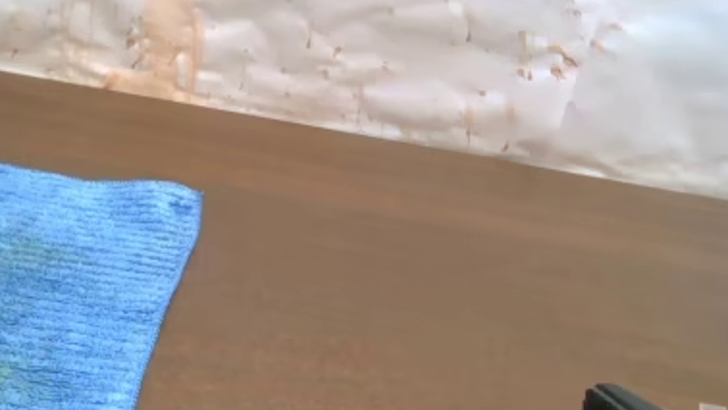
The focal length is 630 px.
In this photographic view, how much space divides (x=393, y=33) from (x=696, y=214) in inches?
13.29

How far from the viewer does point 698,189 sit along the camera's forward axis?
700 mm

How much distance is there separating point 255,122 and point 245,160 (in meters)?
0.082

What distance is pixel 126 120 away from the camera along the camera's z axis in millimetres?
535

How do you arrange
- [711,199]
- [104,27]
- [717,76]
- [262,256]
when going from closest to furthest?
[262,256] < [104,27] < [717,76] < [711,199]

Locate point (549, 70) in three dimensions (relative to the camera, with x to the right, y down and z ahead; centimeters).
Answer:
(17.2, -12.8, 62.1)

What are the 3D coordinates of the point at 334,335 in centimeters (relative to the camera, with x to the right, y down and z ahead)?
(-1.9, 7.6, 36.8)

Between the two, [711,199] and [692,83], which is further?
[711,199]

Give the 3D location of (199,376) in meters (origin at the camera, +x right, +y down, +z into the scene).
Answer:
(-0.085, 0.088, 0.314)

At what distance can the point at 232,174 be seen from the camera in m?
0.498

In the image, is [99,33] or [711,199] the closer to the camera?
[99,33]

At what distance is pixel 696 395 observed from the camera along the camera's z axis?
16.08 inches

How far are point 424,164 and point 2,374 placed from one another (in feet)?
1.357

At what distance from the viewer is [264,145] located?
0.557 metres

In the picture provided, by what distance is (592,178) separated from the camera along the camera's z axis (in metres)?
0.667

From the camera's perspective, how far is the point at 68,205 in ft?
1.324

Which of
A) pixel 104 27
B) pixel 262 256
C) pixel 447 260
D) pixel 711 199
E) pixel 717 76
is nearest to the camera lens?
pixel 262 256

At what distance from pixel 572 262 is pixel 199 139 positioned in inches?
12.67

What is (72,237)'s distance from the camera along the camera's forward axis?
375mm

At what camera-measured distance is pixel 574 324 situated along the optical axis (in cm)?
44.0

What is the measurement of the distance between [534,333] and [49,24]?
50.1 centimetres

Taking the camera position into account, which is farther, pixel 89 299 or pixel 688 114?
pixel 688 114

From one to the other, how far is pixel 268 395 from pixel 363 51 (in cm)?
37.4
